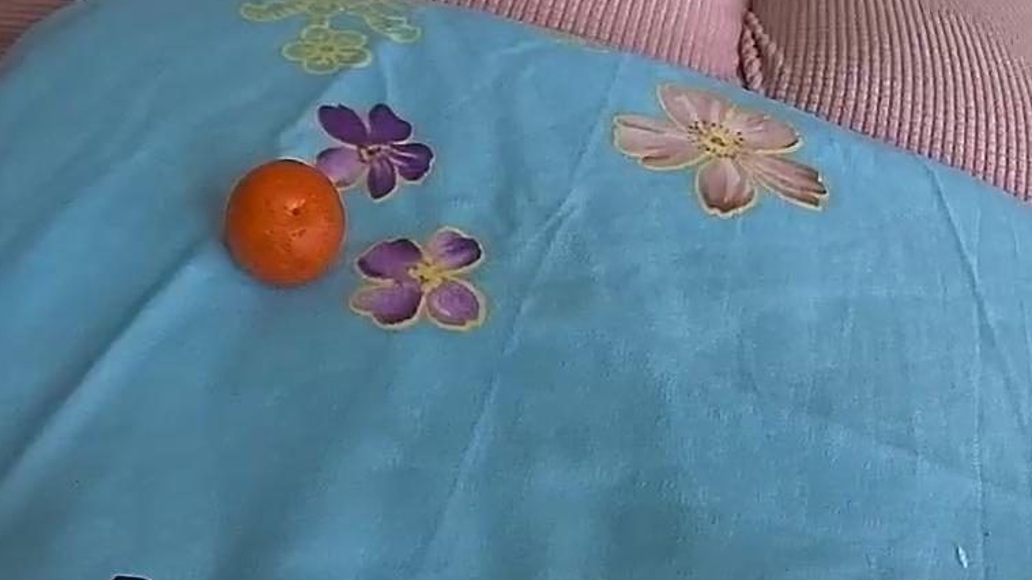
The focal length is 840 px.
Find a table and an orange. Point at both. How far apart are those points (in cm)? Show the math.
Table: at (640, 417), depth ~ 23.0 cm
Orange: at (286, 222), depth ~ 22.9 cm
Gap across the image ~ 11.4 cm
Depth gap = 23.0 - 22.9 = 0.1 cm
Distance = sqrt(gap across the image**2 + depth gap**2) = sqrt(11.4**2 + 0.1**2) = 11.4 cm
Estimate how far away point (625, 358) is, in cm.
24.2
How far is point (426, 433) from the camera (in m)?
0.215
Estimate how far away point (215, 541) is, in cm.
18.4
